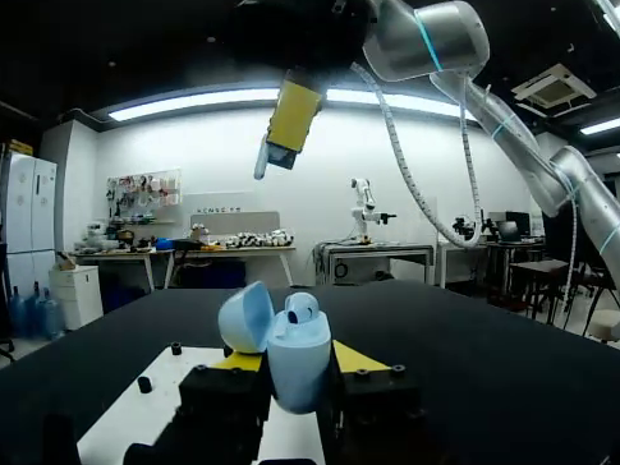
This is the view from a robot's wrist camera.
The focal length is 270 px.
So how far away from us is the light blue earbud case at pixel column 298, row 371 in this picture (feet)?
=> 0.3 ft.
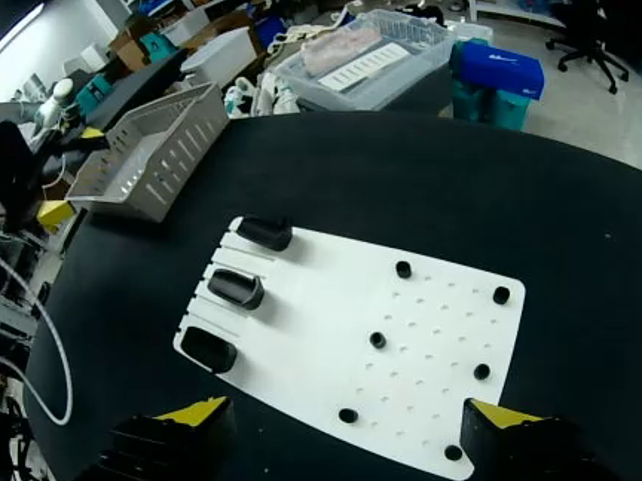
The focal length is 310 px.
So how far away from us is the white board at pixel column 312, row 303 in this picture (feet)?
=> 0.8 ft.
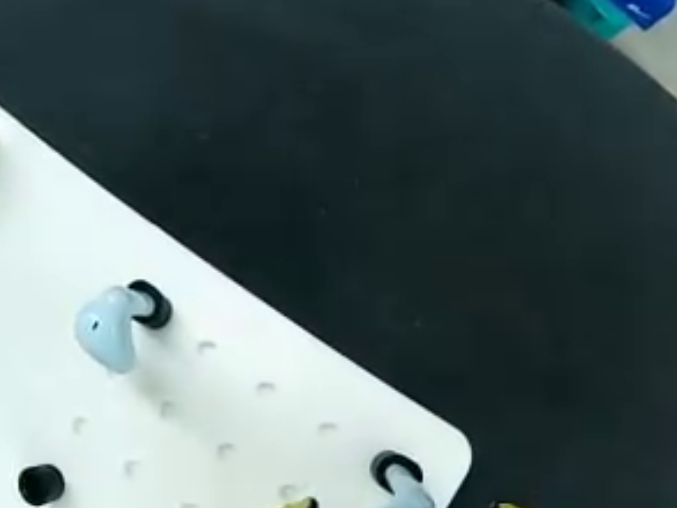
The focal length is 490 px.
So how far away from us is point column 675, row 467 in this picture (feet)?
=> 0.4 ft.
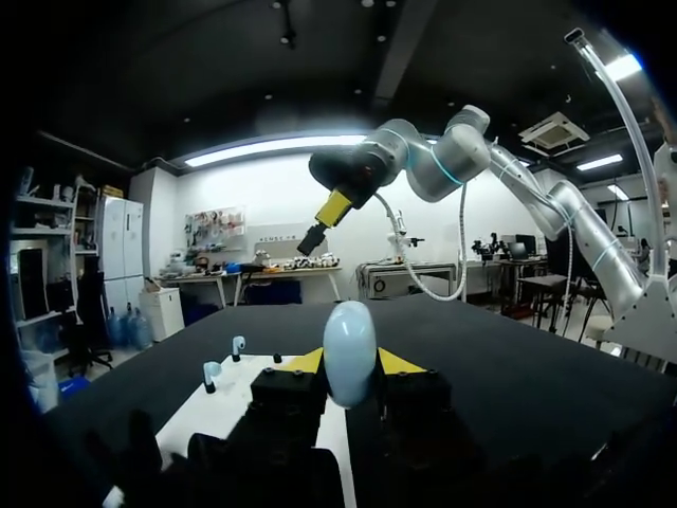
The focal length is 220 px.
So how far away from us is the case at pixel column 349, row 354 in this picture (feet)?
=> 0.3 ft.
